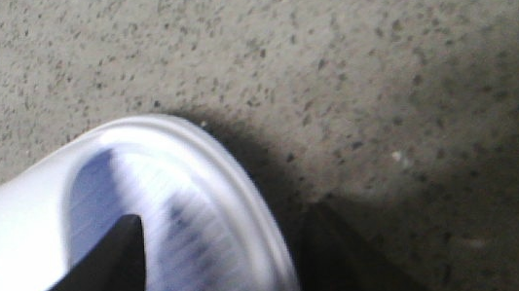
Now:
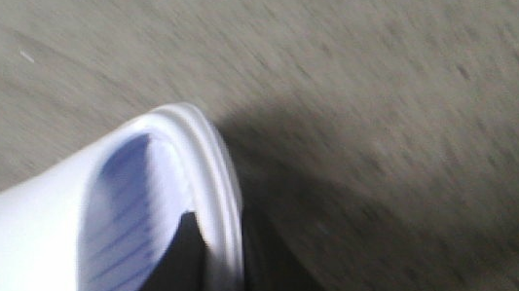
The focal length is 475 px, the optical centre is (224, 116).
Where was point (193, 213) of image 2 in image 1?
moved
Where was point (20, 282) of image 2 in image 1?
out of view
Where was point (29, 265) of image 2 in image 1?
out of view
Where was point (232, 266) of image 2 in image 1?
moved
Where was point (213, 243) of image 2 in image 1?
moved
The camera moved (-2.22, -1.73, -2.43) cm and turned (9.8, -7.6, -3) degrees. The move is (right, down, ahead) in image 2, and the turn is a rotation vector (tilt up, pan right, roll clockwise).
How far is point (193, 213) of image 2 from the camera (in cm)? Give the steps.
Same point in image 1: it moved, so can't triangulate
Depth by eye ≈ 11.2 cm
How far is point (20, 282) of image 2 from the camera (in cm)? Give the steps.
Same point in image 1: out of view, so can't triangulate
Depth by eye ≈ 16.2 cm
